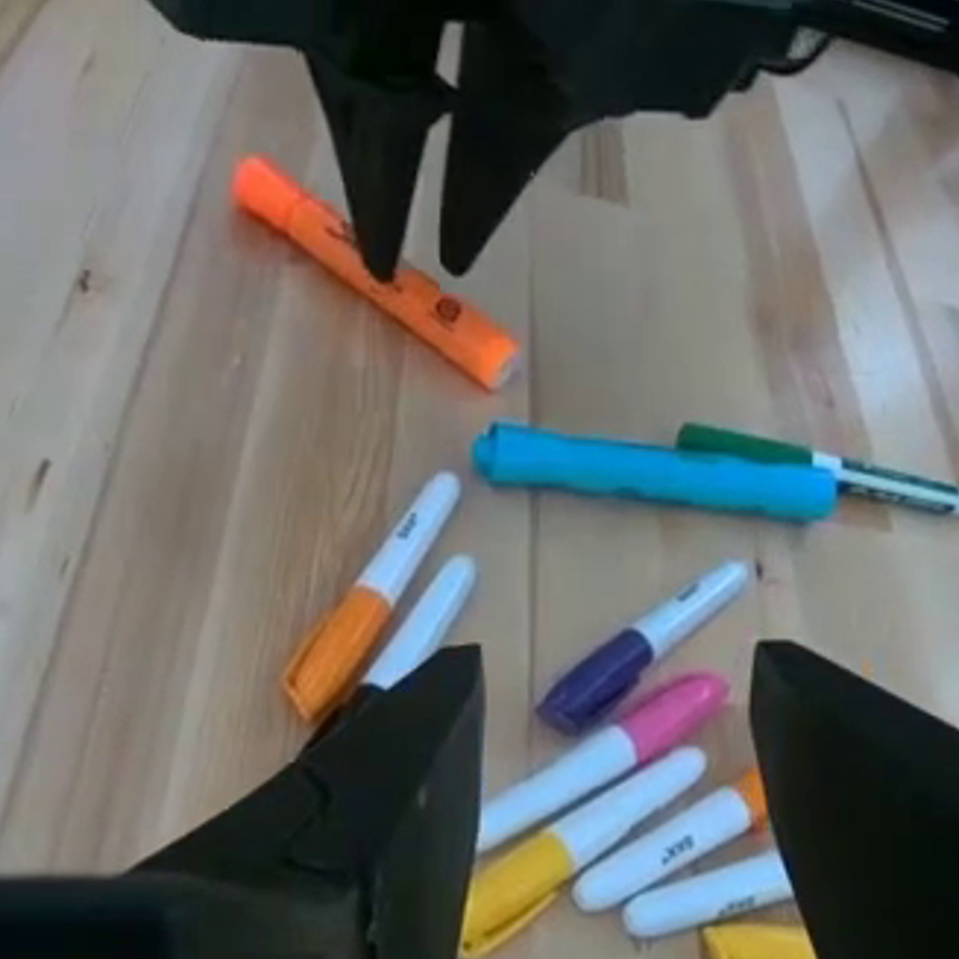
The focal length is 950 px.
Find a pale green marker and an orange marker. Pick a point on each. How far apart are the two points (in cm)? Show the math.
Pale green marker: pixel (869, 482), depth ≈ 33.5 cm
Orange marker: pixel (470, 341), depth ≈ 31.1 cm
Difference in the image plane ≈ 14.6 cm
Depth difference = 33.5 - 31.1 = 2.4 cm
Total distance = √(difference in the image plane² + depth difference²) = √(14.6² + 2.4²) = 14.8 cm
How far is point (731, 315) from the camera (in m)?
0.38
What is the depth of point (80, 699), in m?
0.23
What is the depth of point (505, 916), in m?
0.22
